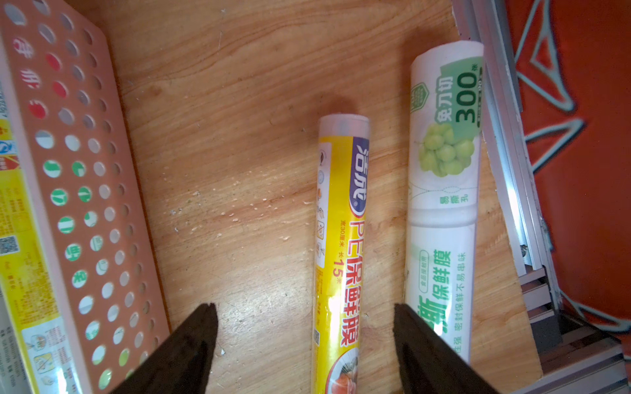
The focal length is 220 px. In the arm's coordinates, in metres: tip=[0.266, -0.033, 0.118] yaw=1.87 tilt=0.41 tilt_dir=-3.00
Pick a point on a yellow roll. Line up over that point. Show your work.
Yellow roll: pixel (337, 238)
Spot straight below the gripper: (302, 244)
Gap right in the image ≈ 0.024 m
Gap up in the image ≈ 0.014 m
Image right, in the arm's axes = (cos(yaw), sin(yaw)) = (cos(1.87), sin(1.87)) = (-0.295, 0.956)
Image up, in the arm's axes = (-sin(yaw), cos(yaw)) = (-0.956, -0.295)
Move = gap right × image right + gap up × image up = 0.024 × (-0.295, 0.956) + 0.014 × (-0.956, -0.295) = (-0.020, 0.019) m
New position = tip + move = (0.266, -0.033) + (-0.020, 0.019) = (0.246, -0.014) m
Distance to move = √((-0.020)² + 0.019²) = 0.028 m
Lined up to begin with (within 0.02 m)? 0.028 ≥ 0.02, so no
